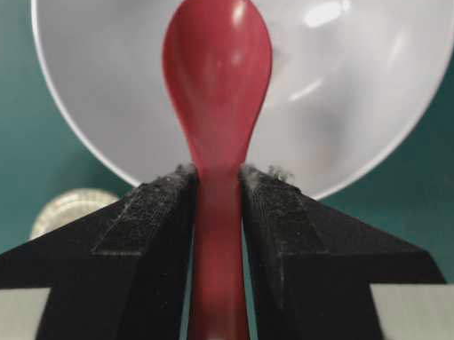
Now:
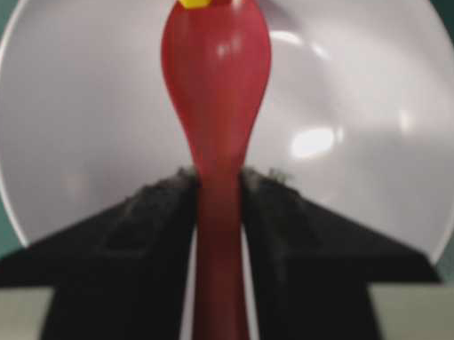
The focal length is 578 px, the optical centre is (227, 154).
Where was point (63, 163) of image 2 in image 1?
[95, 17]
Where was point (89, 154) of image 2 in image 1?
[119, 20]
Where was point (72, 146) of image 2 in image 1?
[105, 5]
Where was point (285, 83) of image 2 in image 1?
out of view
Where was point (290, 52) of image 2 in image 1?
out of view
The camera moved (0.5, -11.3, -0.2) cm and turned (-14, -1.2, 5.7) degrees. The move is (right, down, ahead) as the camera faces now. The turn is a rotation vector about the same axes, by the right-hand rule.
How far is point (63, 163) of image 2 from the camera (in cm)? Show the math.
In image 1: (95, 17)
Lens distortion: small
With the camera's turn undone = (95, 17) rotated by (14, 1.2, -5.7) degrees = (75, -128)
Shift in y = -128 - 163 = -291 px
Pixels from centre = -128 - 154 = -282 px
Depth = (focal length × move down - pixels from centre × move ahead) / shift = (578 × (-11.3) - (-282) × (-0.2)) / (-291) = (-6531.4 - 56.4) / (-291) = -6587.8 / (-291) = 22.6 cm
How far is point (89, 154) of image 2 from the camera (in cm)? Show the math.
In image 1: (119, 20)
Lens distortion: small
With the camera's turn undone = (119, 20) rotated by (14, 1.2, -5.7) degrees = (101, -128)
Shift in y = -128 - 154 = -282 px
Pixels from centre = -128 - 154 = -282 px
Depth = (focal length × move down - pixels from centre × move ahead) / shift = (578 × (-11.3) - (-282) × (-0.2)) / (-282) = (-6531.4 - 56.4) / (-282) = -6587.8 / (-282) = 23.4 cm
